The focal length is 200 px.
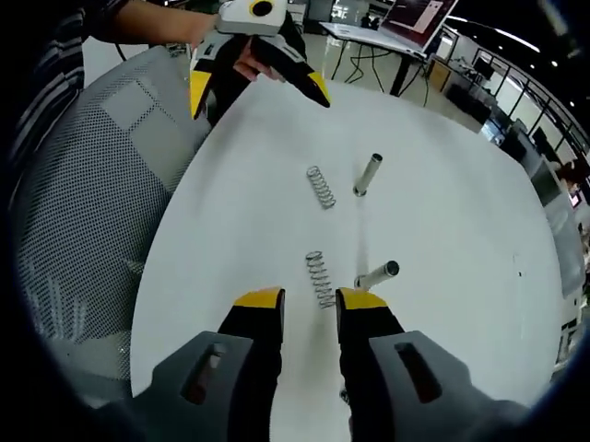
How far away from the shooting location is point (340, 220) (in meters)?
0.20

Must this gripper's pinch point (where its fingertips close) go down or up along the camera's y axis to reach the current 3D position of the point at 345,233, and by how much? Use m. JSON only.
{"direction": "up", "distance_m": 0.040}

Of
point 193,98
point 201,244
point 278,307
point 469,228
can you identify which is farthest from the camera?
point 469,228

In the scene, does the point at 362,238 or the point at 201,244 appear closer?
the point at 201,244

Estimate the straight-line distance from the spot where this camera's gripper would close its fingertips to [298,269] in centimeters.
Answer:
4.7

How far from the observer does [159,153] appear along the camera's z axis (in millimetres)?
191

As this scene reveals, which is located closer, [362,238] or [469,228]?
[362,238]

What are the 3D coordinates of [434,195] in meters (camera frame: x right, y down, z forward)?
(0.203, -0.026, 0.253)

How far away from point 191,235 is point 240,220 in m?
0.05

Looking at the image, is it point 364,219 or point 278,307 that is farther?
point 364,219

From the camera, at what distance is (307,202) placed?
8.43 inches

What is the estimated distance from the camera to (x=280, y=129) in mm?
289

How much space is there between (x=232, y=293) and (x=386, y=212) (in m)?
0.19

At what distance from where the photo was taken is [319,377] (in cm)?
11.6

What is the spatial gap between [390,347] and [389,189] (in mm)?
224

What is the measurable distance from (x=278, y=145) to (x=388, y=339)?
0.26 metres

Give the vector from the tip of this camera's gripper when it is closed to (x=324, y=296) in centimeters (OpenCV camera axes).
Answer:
(1.5, 1.2, 3.2)

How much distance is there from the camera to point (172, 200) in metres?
0.19

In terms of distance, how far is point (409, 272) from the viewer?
0.587ft

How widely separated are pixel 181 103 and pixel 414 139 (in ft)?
1.40

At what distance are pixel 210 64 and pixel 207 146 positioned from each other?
14.2 centimetres

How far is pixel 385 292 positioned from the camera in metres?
0.17

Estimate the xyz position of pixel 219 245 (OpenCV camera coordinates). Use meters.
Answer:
(-0.080, 0.032, 0.172)

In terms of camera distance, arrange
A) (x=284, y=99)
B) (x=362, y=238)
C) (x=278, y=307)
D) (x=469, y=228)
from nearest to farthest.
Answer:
1. (x=278, y=307)
2. (x=362, y=238)
3. (x=469, y=228)
4. (x=284, y=99)

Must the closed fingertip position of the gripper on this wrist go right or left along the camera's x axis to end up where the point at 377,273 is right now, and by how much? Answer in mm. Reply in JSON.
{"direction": "right", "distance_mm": 51}

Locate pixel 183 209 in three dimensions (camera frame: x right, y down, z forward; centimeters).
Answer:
(-13.3, -0.3, 18.8)

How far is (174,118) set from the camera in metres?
0.20
